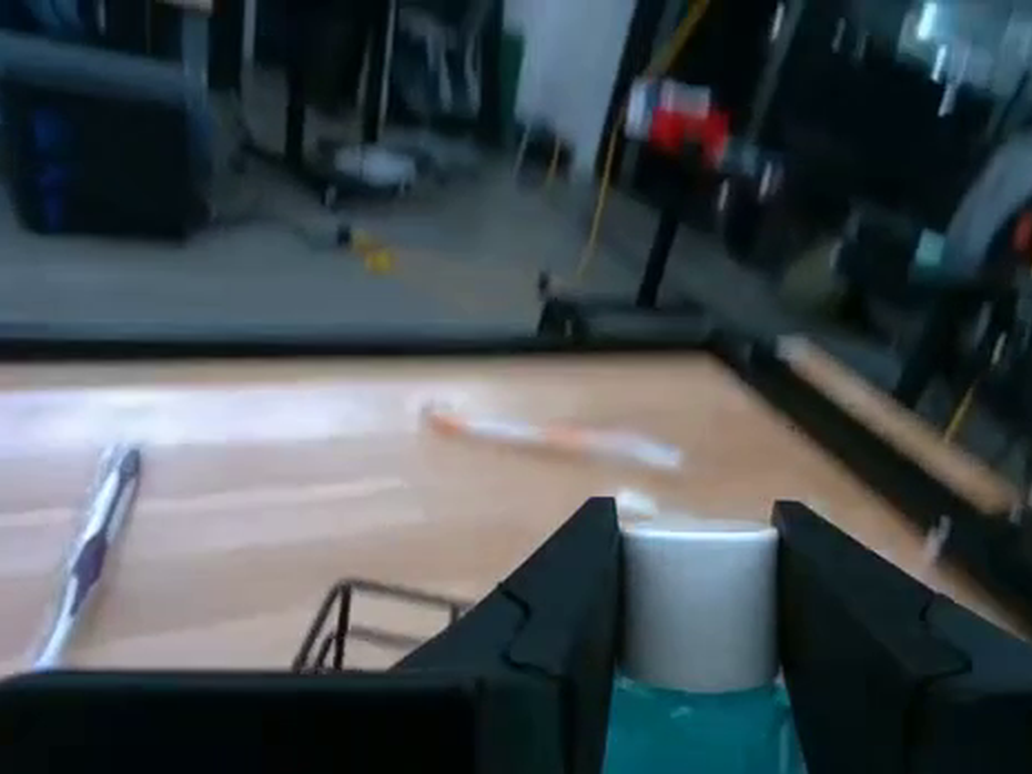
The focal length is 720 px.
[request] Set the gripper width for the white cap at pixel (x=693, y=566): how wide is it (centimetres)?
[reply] About 1.9 centimetres
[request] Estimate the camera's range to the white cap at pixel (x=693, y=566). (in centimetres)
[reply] About 8.9 centimetres
